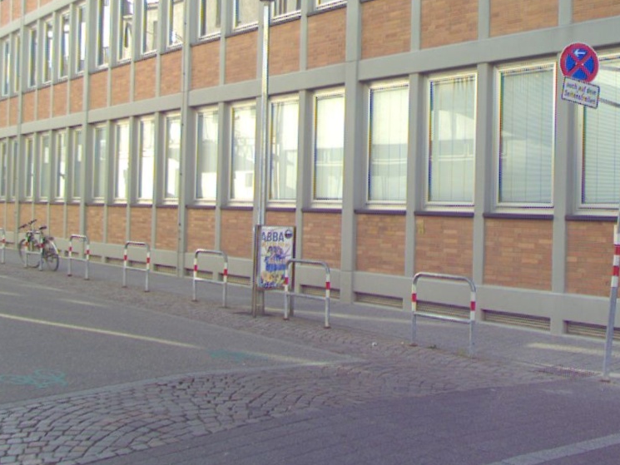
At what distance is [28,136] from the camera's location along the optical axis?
24.8 meters

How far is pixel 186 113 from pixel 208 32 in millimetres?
1659

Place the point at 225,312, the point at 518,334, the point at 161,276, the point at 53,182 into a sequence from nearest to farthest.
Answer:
the point at 518,334 → the point at 225,312 → the point at 161,276 → the point at 53,182

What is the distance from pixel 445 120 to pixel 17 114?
56.4 feet

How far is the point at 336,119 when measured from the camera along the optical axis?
1363 centimetres

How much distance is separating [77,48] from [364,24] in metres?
11.5

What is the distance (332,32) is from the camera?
13.5m

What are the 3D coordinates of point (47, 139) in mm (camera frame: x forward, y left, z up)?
(23035, 7367, 2524)

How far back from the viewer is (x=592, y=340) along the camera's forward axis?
9.75 meters

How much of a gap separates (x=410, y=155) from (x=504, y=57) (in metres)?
1.95

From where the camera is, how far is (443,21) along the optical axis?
11.7 meters

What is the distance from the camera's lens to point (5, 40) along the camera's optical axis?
26761 millimetres

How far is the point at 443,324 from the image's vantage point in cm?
1088

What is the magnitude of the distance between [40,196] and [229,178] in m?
10.2

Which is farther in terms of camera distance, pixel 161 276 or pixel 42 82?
pixel 42 82

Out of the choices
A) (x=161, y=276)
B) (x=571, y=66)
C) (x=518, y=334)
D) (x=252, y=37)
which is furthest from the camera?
(x=161, y=276)

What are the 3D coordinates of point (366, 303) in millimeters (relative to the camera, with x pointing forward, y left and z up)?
(12722, -869, -1032)

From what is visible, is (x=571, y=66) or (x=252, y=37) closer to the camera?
(x=571, y=66)

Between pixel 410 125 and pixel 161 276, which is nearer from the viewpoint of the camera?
pixel 410 125

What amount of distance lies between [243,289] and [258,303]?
2.65m

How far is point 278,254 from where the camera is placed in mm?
11786

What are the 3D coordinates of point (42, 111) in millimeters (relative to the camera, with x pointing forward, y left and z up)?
(23539, 7723, 3340)

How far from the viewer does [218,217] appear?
16.1m
